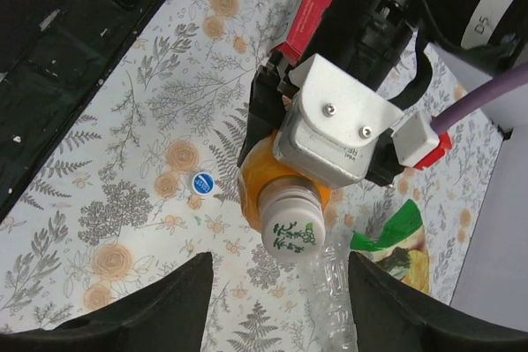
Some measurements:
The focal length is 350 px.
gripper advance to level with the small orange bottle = 0.03 m
